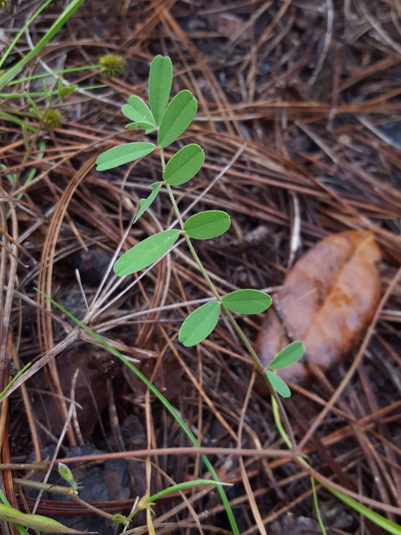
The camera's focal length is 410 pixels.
> i need the depth for the oval green leaflet at (160,85)
A. 107mm
B. 510mm
C. 233mm
D. 49mm
A. 107mm
> What's the physical length of the hairy green stem?
A. 19mm
B. 41mm
C. 85mm
C. 85mm
> Not the pixel distance, the real one: how far is the oval green leaflet at (160,85) from the green plant at (195,224)?
A. 76mm
B. 39mm
B. 39mm
> How long would the oval green leaflet at (160,85) be if I held it up to a ruler?
18mm
